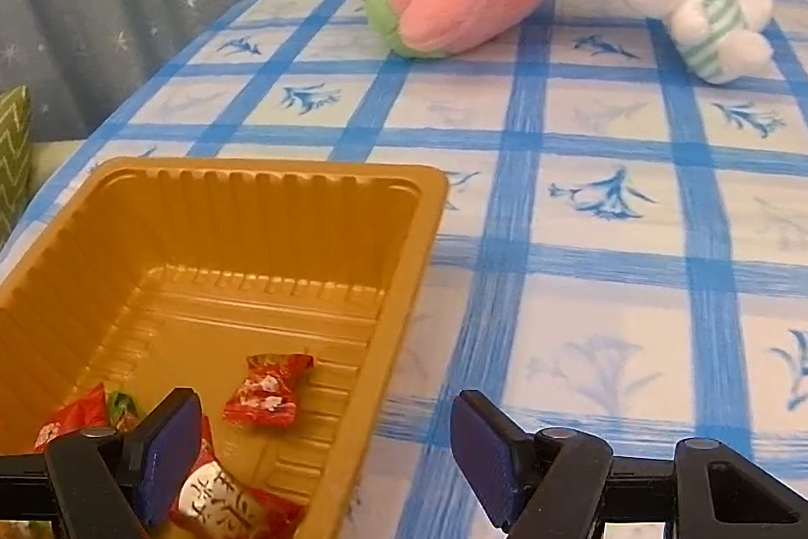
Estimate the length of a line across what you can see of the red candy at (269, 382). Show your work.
Real span ~ 3.7 cm
Endpoints: (254, 428), (279, 355)
Span in the image = sqrt((279 - 254)**2 + (428 - 355)**2) = 77 px
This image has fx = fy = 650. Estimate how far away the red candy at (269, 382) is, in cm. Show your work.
Distance = focal length * real span / span in the image = 650 * 3.7 / 77 = 31.2 cm
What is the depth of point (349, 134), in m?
0.477
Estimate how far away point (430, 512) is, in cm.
25.4
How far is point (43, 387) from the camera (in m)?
0.323
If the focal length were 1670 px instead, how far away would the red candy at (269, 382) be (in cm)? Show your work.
Distance = focal length * real span / span in the image = 1670 * 3.7 / 77 = 80.2 cm
